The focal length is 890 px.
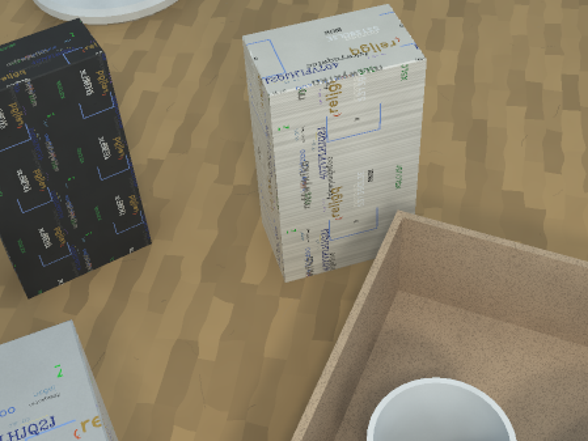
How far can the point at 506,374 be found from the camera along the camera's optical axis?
0.548 m

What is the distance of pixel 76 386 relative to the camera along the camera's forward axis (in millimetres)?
331

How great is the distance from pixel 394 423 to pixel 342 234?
0.509 ft

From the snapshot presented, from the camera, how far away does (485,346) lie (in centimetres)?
56.2

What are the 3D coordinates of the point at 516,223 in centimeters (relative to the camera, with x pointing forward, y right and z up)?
(63.3, 15.8, -0.2)

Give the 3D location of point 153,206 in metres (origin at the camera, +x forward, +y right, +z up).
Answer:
(0.661, -0.104, 0.011)

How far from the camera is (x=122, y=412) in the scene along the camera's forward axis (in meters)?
0.546

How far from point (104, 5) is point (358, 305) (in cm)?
44.7

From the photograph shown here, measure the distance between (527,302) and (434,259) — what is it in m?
0.062

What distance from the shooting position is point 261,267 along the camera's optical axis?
617mm

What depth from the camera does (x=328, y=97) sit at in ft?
1.630

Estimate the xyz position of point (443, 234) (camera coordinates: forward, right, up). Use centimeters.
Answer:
(53.8, 9.0, -0.9)

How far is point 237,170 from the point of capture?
26.84 inches

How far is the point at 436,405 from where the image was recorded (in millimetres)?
466

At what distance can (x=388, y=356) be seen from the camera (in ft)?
1.839
